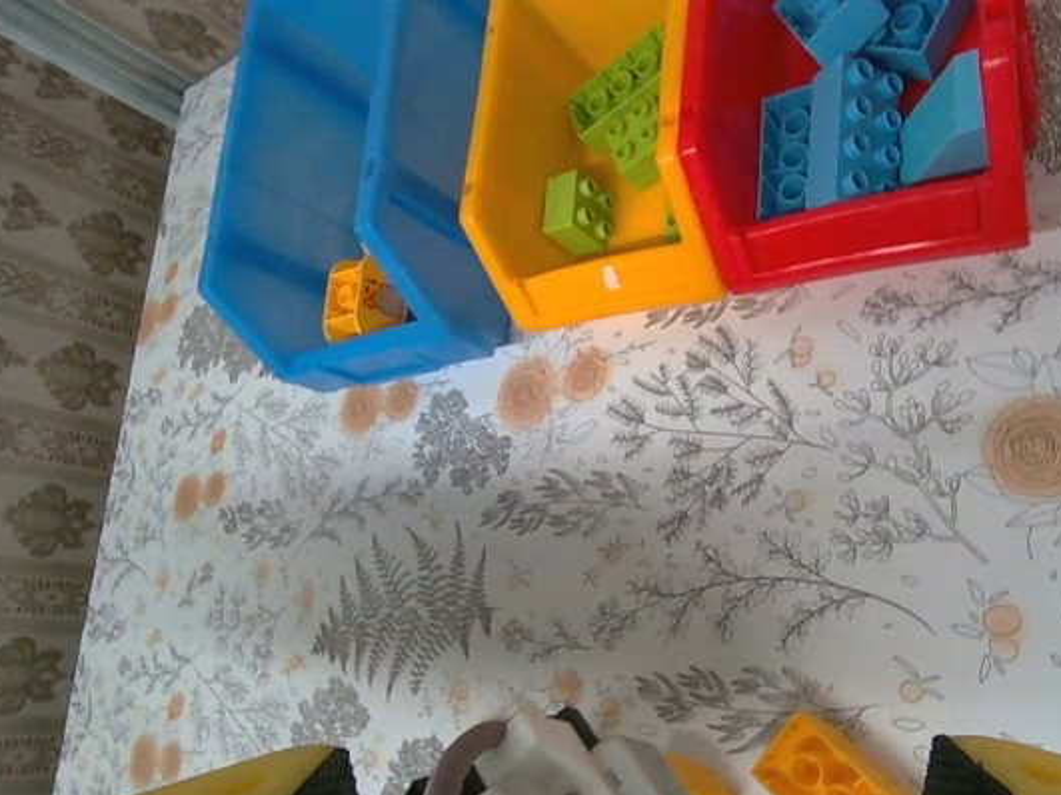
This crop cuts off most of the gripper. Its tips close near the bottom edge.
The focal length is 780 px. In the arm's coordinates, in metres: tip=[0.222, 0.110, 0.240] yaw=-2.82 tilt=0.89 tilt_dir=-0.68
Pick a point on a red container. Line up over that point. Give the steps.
Red container: at (742, 58)
Spot straight below the gripper: (994, 717)
Offset right in the picture: about -0.055 m
Offset up in the picture: about 0.274 m
Picture right, in the arm's axes = (cos(yaw), sin(yaw)) = (cos(-2.82), sin(-2.82)) = (-0.949, -0.316)
Picture up, in the arm's axes = (-sin(yaw), cos(yaw)) = (0.316, -0.949)
Move = offset right * picture right + offset up * picture up = -0.055 * (-0.949, -0.316) + 0.274 * (0.316, -0.949) = (0.139, -0.243) m
New position = tip + move = (0.222, 0.110) + (0.139, -0.243) = (0.361, -0.133) m
Length of the move = sqrt(0.139^2 + (-0.243)^2) = 0.280 m
Lined up to begin with (within 0.02 m)? 0.280 >= 0.02, so no
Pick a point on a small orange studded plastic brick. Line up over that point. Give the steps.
Small orange studded plastic brick: at (818, 774)
Spot straight below the gripper: (994, 717)
Offset right in the picture: about -0.062 m
Offset up in the picture: about -0.019 m
Picture right, in the arm's axes = (cos(yaw), sin(yaw)) = (cos(-2.82), sin(-2.82)) = (-0.949, -0.316)
Picture up, in the arm's axes = (-sin(yaw), cos(yaw)) = (0.316, -0.949)
Move = offset right * picture right + offset up * picture up = -0.062 * (-0.949, -0.316) + (-0.019) * (0.316, -0.949) = (0.053, 0.038) m
New position = tip + move = (0.222, 0.110) + (0.053, 0.038) = (0.275, 0.148) m
Length of the move = sqrt(0.053^2 + 0.038^2) = 0.065 m
Lined up to begin with (within 0.02 m)? 0.065 >= 0.02, so no
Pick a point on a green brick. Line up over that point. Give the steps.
Green brick: at (578, 208)
Spot straight below the gripper: (994, 717)
Offset right in the picture: about -0.158 m
Offset up in the picture: about 0.251 m
Picture right, in the arm's axes = (cos(yaw), sin(yaw)) = (cos(-2.82), sin(-2.82)) = (-0.949, -0.316)
Picture up, in the arm's axes = (-sin(yaw), cos(yaw)) = (0.316, -0.949)
Move = offset right * picture right + offset up * picture up = -0.158 * (-0.949, -0.316) + 0.251 * (0.316, -0.949) = (0.229, -0.188) m
New position = tip + move = (0.222, 0.110) + (0.229, -0.188) = (0.451, -0.078) m
Length of the move = sqrt(0.229^2 + (-0.188)^2) = 0.296 m
Lined up to begin with (within 0.02 m)? 0.296 >= 0.02, so no
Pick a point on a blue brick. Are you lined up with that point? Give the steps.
Blue brick: at (854, 150)
Spot straight below the gripper: (994, 717)
Offset right in the picture: about -0.015 m
Offset up in the picture: about 0.216 m
Picture right, in the arm's axes = (cos(yaw), sin(yaw)) = (cos(-2.82), sin(-2.82)) = (-0.949, -0.316)
Picture up, in the arm's axes = (-sin(yaw), cos(yaw)) = (0.316, -0.949)
Move = offset right * picture right + offset up * picture up = -0.015 * (-0.949, -0.316) + 0.216 * (0.316, -0.949) = (0.082, -0.200) m
New position = tip + move = (0.222, 0.110) + (0.082, -0.200) = (0.304, -0.090) m
Length of the move = sqrt(0.082^2 + (-0.200)^2) = 0.216 m
Lined up (within 0.02 m)? 0.216 >= 0.02, so no
